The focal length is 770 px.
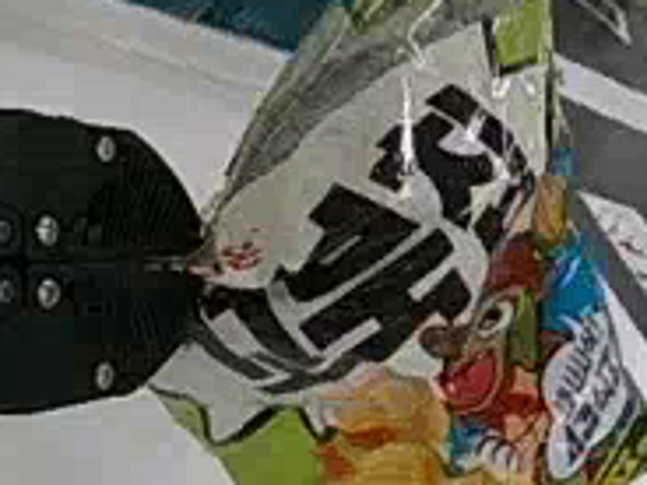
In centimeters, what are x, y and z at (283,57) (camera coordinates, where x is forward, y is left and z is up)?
(54.4, 2.6, 12.9)

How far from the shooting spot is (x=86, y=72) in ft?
1.611

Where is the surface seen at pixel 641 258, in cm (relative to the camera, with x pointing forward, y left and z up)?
(275.0, -120.2, -5.9)

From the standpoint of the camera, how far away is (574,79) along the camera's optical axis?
4.026 meters

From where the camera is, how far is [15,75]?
458 millimetres

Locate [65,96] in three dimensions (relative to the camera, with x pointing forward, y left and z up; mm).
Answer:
(465, 145, 83)

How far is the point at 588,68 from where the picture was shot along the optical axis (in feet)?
14.427

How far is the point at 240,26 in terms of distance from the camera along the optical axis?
1.936 feet

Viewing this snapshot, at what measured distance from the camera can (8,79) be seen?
0.453 metres

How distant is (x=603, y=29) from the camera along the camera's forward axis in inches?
213.27

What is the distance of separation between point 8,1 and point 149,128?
10.4cm

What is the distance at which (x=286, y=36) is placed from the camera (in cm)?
61.2

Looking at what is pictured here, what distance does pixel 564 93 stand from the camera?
12.048 ft
